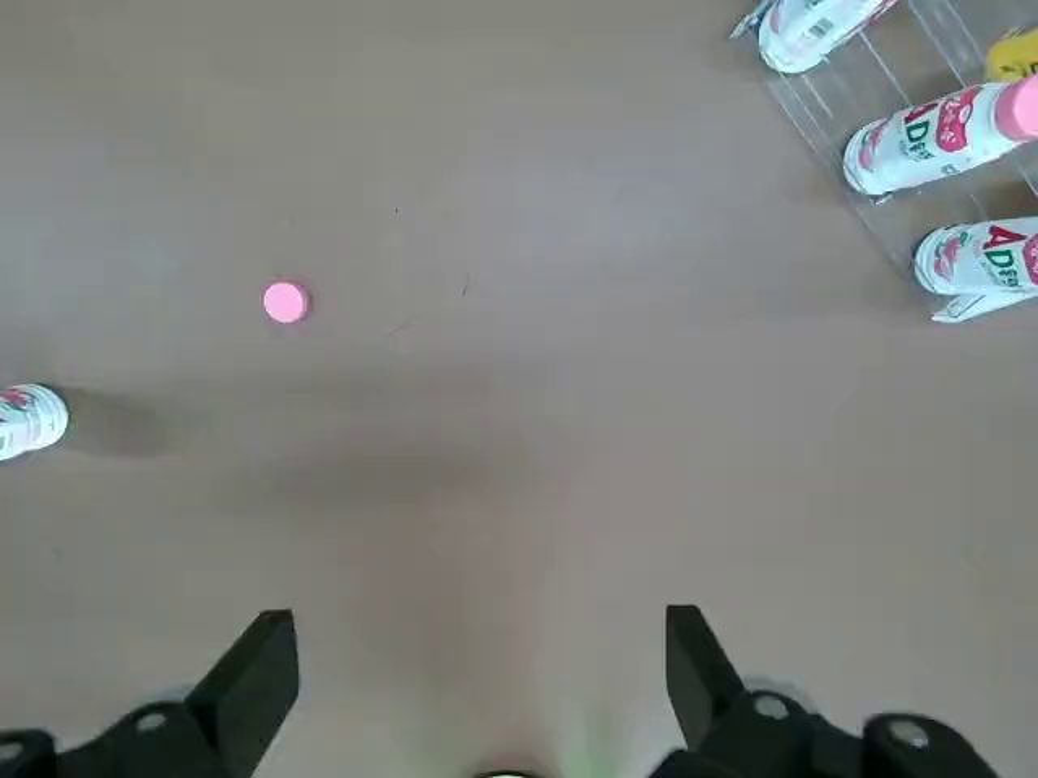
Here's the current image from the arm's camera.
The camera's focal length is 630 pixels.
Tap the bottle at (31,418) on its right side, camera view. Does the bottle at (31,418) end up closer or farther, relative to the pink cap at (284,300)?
Farther
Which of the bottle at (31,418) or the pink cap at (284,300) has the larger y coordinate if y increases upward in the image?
The pink cap
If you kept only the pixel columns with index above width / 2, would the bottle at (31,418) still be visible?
No
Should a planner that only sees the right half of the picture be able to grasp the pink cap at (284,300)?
No
